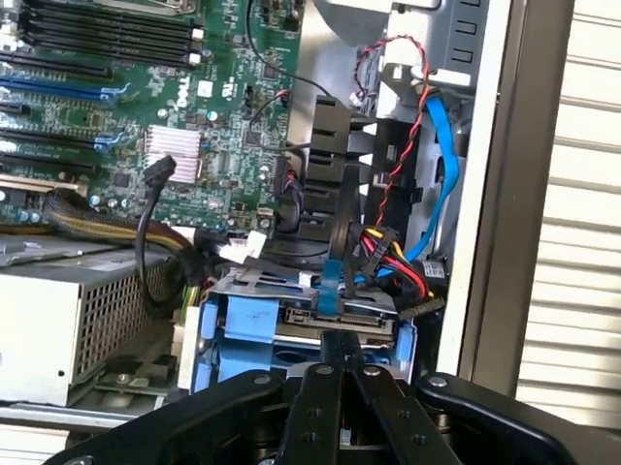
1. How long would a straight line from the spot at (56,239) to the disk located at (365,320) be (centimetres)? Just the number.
26.1
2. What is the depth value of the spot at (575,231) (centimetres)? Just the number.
38.3
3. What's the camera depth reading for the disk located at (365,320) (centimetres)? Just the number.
21.0
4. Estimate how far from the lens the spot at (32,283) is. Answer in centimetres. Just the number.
18.6
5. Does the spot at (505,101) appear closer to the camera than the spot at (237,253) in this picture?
Yes
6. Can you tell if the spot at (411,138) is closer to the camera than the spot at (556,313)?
Yes
